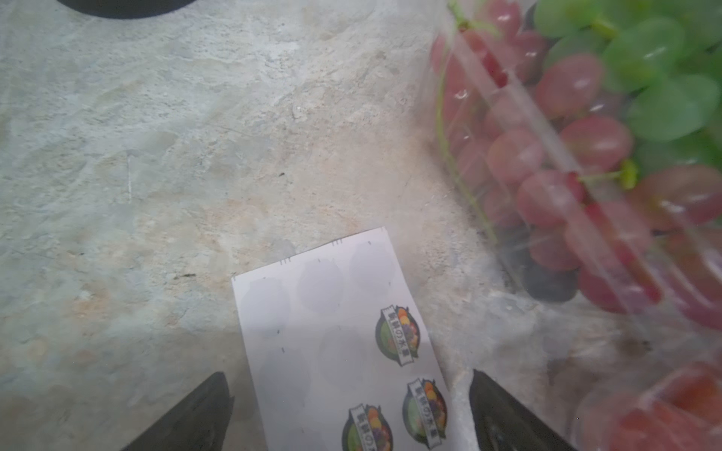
Operator: Determine if the end effector, advanced 3.3 centimetres along its pointing direction, would still be short of the white sticker sheet seen at [340, 339]. Yes or no?
Robot: no
